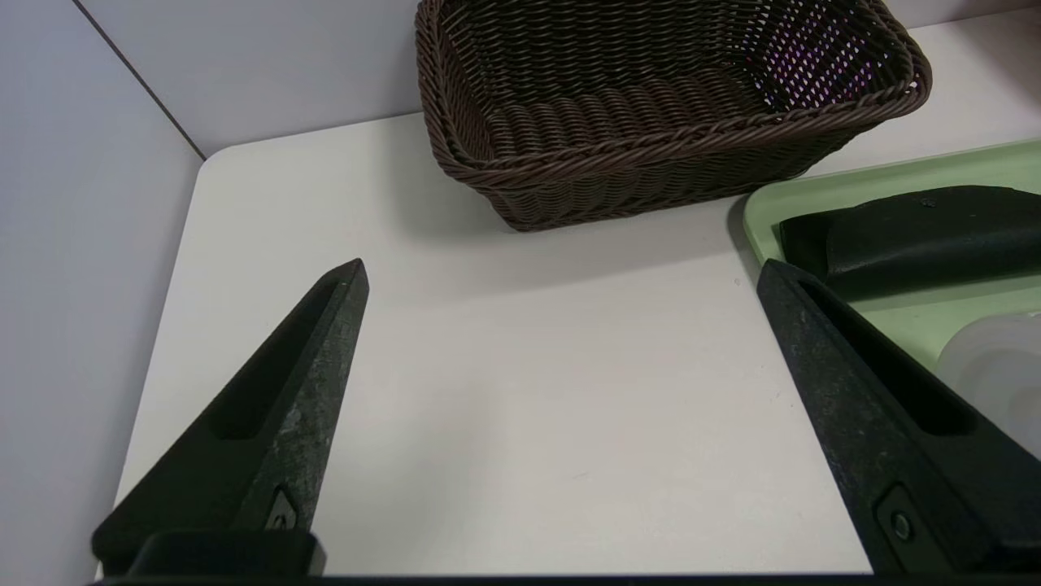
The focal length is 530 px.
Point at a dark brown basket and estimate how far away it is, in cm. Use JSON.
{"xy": [616, 108], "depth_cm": 43.8}
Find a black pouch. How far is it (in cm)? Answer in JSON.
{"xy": [948, 234], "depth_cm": 31.3}
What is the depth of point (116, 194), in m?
0.374
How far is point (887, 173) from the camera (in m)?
0.379
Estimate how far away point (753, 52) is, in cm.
43.3
